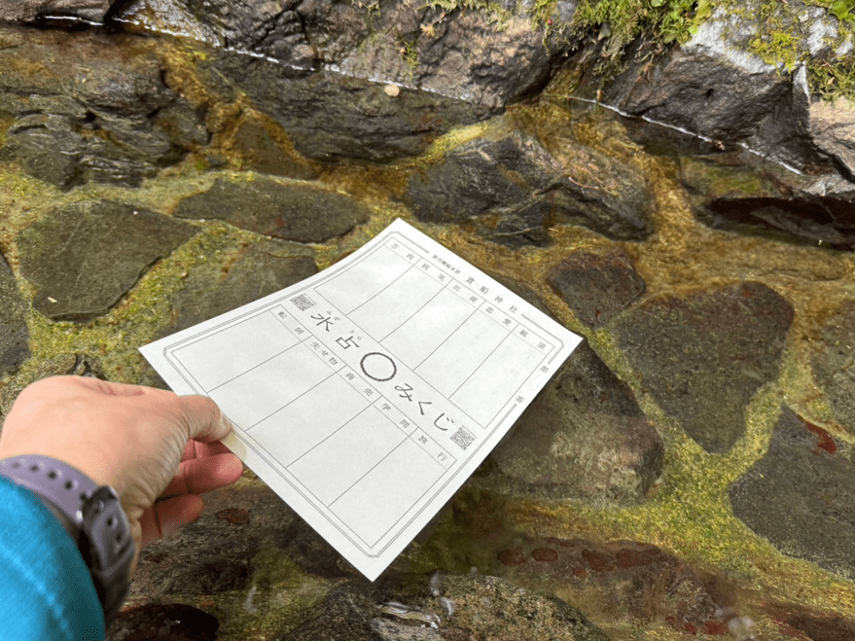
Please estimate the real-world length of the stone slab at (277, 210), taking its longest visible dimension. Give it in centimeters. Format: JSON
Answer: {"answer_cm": 23.3}
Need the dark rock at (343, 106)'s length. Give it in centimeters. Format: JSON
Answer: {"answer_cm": 35.5}
